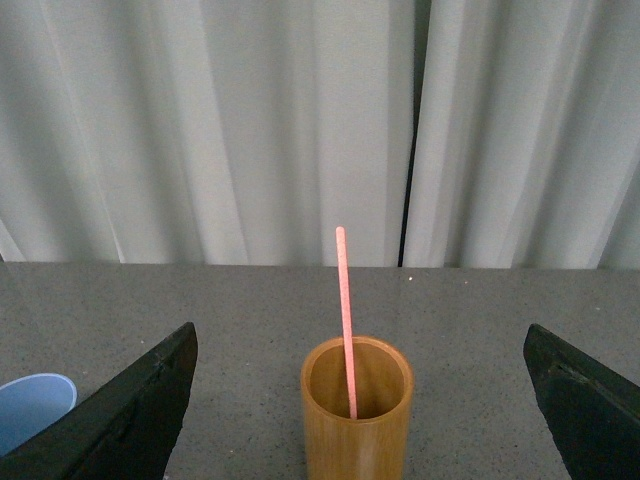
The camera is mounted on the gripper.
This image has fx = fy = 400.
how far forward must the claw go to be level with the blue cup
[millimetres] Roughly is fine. roughly 135 millimetres
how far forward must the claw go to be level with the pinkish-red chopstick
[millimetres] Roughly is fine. roughly 184 millimetres
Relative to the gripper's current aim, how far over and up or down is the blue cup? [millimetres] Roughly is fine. left 239 millimetres; down 197 millimetres
